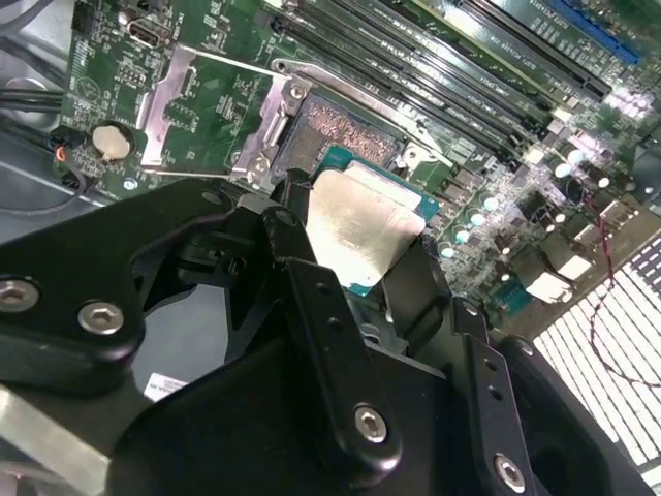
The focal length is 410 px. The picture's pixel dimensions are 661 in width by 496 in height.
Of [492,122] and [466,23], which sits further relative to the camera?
[492,122]

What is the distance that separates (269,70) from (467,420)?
0.182m

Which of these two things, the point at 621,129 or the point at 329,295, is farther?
the point at 621,129

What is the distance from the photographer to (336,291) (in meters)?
0.087

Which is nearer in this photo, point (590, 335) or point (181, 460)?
point (181, 460)

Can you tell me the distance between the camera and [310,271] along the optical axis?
0.089 m

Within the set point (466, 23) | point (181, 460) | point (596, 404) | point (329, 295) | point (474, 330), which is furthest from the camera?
point (596, 404)

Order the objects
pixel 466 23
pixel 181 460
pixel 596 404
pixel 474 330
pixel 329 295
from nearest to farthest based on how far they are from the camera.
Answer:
pixel 181 460, pixel 329 295, pixel 474 330, pixel 466 23, pixel 596 404

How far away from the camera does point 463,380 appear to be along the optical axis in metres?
0.087

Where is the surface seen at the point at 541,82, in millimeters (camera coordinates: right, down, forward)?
(106, -82, 202)

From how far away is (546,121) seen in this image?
0.681ft

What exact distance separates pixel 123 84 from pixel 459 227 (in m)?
0.204

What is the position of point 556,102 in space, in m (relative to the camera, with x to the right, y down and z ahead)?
(0.109, -0.069, 0.195)

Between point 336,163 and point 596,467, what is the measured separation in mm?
102

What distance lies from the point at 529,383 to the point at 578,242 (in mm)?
175

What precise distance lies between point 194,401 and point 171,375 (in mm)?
145

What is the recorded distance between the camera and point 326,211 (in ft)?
0.463

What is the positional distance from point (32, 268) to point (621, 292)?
0.851 ft

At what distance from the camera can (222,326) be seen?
225 mm

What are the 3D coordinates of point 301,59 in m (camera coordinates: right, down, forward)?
(-0.014, -0.092, 0.201)

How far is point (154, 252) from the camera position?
81mm

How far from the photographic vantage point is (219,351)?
0.212 m

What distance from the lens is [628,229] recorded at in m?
0.228
